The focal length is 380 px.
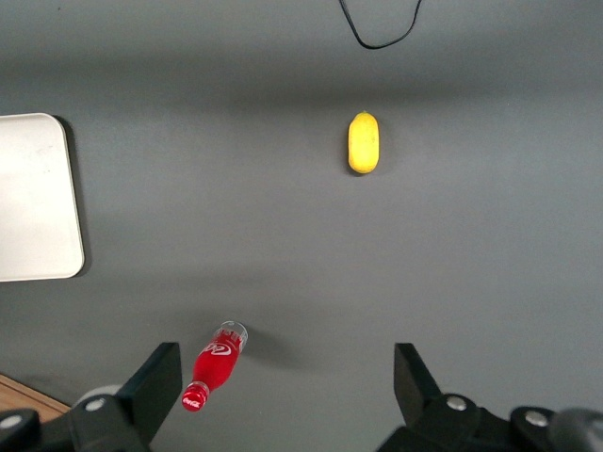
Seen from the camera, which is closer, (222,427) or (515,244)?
(515,244)

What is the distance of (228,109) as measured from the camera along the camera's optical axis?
0.563 metres

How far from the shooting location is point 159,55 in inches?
21.85

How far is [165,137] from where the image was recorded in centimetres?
57.3

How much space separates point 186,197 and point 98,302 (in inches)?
9.12

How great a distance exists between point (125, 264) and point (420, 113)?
51.5 centimetres

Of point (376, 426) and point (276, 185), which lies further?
point (376, 426)

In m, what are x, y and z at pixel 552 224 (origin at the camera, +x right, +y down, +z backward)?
(0.373, 0.002, -0.574)

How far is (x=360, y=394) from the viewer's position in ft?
2.034

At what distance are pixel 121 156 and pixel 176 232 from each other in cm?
14.3

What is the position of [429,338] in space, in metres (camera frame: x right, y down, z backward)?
(0.196, 0.186, -0.604)

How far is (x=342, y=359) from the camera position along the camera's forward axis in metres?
0.611

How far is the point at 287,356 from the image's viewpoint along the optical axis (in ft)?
2.010

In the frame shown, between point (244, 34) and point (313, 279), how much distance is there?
380 millimetres

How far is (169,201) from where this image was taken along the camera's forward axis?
586 millimetres

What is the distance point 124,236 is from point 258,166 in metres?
0.243

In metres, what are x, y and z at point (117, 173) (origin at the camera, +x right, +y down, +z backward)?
(-0.296, -0.077, -0.585)

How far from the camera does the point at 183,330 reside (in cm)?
61.9

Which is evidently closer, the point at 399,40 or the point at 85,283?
the point at 399,40

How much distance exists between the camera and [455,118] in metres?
0.553

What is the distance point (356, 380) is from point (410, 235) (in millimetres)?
255
